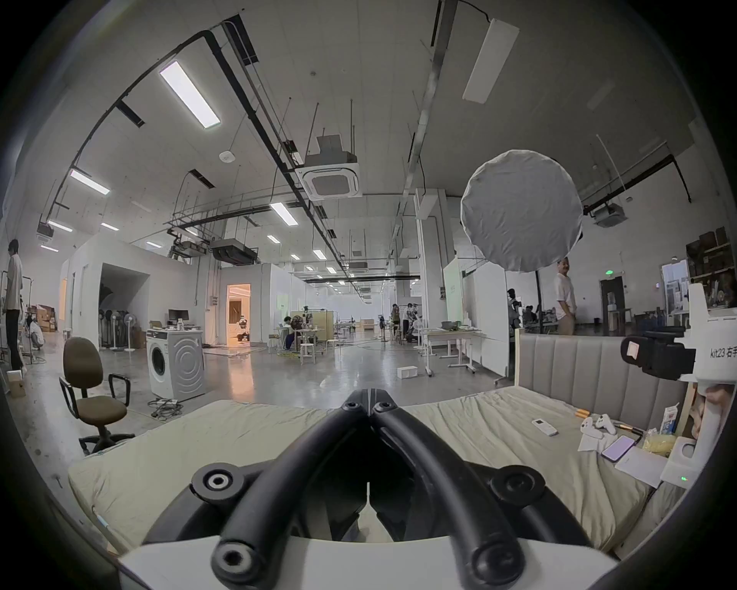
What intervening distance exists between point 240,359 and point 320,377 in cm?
256.4

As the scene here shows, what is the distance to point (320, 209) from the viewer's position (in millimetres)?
7142

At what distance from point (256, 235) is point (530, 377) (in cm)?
816.7

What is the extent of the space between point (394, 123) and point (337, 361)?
18.136ft

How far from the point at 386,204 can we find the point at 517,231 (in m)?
6.405

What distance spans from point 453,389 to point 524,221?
226.7 cm

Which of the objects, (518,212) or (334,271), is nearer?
(518,212)

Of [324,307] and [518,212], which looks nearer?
[518,212]

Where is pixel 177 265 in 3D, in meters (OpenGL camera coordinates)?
(-6.124, 0.956, -5.181)

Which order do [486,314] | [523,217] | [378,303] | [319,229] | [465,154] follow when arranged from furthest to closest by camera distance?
1. [378,303]
2. [319,229]
3. [465,154]
4. [486,314]
5. [523,217]

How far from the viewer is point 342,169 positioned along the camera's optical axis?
301.7cm

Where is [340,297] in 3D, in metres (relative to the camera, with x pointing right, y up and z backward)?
(-1.003, -0.042, -7.619)

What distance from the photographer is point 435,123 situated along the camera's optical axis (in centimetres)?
357.7

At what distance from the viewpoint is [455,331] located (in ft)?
11.580

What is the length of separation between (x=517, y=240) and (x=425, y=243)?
206.79 inches

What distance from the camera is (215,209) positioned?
17.701 feet

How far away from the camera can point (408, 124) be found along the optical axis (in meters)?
3.769

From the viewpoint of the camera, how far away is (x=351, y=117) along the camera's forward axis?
11.769ft

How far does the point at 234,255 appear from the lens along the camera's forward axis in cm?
598.5

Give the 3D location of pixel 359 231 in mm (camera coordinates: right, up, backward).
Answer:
(-364, 2484, -8232)

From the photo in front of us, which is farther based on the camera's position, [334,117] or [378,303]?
[378,303]

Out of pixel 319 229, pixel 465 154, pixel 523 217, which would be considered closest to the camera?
pixel 523 217

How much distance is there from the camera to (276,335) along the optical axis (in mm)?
5970
